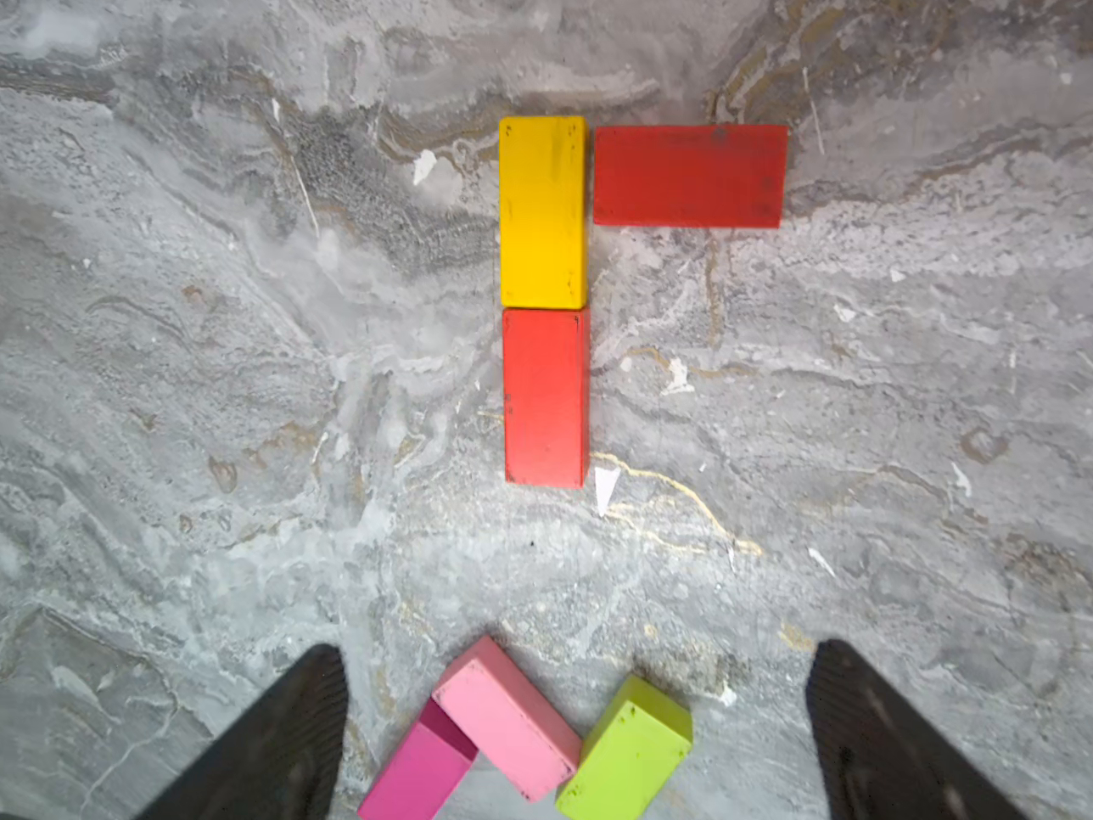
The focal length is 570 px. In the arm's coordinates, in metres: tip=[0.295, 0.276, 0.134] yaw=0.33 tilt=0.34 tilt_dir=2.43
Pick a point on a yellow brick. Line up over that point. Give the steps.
Yellow brick: pixel (542, 213)
Where the gripper would land: (644, 439)
Offset right in the image: about -0.035 m
Offset up in the image: about 0.077 m
Image right, in the arm's axes = (cos(yaw), sin(yaw)) = (cos(0.33), sin(0.33)) = (0.946, 0.324)
Image up, in the arm's axes = (-sin(yaw), cos(yaw)) = (-0.324, 0.946)
Move = offset right * image right + offset up * image up = -0.035 * (0.946, 0.324) + 0.077 * (-0.324, 0.946) = (-0.058, 0.062) m
Goal = tip + move = (0.295, 0.276) + (-0.058, 0.062) = (0.237, 0.338) m
Length of the move = sqrt((-0.058)^2 + 0.062^2) = 0.085 m
Lined up to begin with (within 0.02 m)? 0.085 >= 0.02, so no
